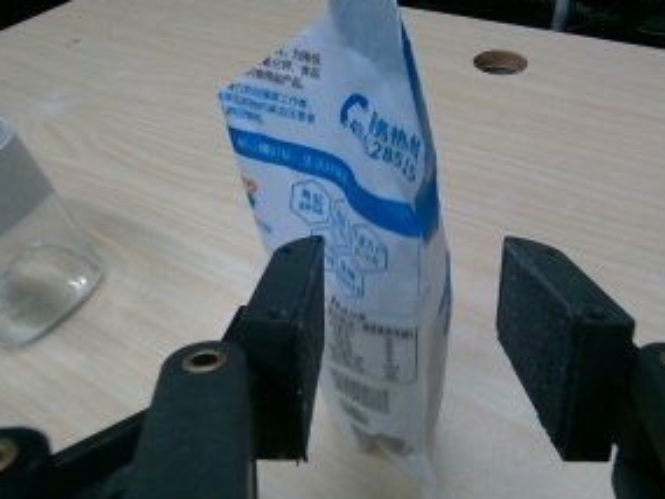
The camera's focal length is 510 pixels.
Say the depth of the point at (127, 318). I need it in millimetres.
I'd say 296 millimetres.
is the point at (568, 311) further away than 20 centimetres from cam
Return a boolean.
false
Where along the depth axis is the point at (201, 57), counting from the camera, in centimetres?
51.8 centimetres from the camera.
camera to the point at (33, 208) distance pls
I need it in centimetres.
Estimated at 26.0 centimetres.
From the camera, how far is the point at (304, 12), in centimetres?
Around 57.2 centimetres.
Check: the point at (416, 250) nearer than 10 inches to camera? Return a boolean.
true
